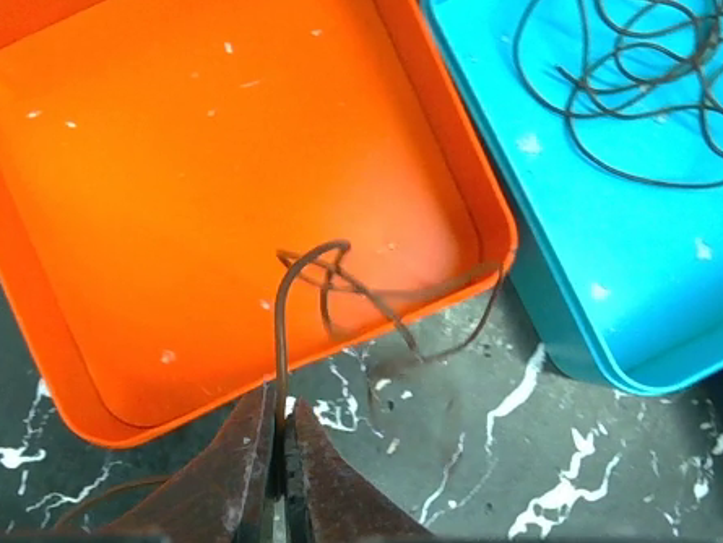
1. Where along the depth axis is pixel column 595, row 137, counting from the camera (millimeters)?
327mm
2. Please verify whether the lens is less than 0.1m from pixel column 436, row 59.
no
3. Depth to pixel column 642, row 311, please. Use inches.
12.8in
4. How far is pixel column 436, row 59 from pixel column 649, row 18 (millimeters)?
123mm
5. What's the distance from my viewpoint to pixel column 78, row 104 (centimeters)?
30.9cm
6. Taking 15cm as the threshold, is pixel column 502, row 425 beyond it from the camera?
yes
